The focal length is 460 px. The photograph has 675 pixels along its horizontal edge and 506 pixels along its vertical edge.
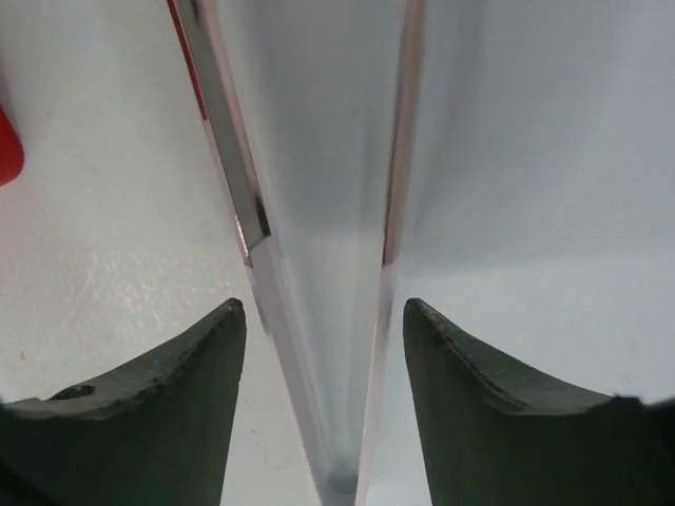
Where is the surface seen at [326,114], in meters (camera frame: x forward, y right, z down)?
(0.138, -0.003, -0.042)

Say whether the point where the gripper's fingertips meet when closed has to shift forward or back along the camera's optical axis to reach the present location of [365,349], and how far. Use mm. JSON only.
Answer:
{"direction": "forward", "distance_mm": 27}

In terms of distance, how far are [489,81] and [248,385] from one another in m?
0.146

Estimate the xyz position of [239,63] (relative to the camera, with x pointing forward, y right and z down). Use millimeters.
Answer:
(133, -29, -56)

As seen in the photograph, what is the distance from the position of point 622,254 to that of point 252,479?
0.187 m

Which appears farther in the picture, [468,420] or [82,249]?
[82,249]

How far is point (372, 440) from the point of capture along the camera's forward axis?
198 mm

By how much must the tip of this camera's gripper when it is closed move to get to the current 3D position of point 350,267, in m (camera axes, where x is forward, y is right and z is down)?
(0.011, 0.010, -0.013)

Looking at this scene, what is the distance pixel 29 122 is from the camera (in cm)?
14.8

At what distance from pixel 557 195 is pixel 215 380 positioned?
0.374 feet

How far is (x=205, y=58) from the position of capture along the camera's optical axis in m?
0.133

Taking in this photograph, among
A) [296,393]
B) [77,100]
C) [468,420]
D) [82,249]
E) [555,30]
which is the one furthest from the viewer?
[296,393]

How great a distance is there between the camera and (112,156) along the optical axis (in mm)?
150

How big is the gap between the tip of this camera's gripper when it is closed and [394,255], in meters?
0.031

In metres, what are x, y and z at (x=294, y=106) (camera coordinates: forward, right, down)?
(0.137, -0.013, -0.044)

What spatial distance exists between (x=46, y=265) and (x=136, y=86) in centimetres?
8.4

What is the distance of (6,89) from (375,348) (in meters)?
0.155

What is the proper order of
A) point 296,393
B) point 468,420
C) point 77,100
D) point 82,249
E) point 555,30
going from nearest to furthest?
1. point 468,420
2. point 555,30
3. point 77,100
4. point 82,249
5. point 296,393

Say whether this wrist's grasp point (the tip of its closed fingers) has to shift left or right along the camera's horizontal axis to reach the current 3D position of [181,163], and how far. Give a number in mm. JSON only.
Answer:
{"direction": "left", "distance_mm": 47}

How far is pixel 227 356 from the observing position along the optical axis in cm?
12.5

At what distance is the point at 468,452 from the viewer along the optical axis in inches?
3.21

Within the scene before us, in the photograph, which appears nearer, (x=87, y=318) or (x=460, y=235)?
(x=460, y=235)

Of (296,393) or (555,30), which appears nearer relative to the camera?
(555,30)

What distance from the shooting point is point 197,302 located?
0.571 ft

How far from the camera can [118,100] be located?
142 millimetres

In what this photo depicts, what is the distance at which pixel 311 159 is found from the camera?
0.144 meters

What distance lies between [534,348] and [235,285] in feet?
0.369
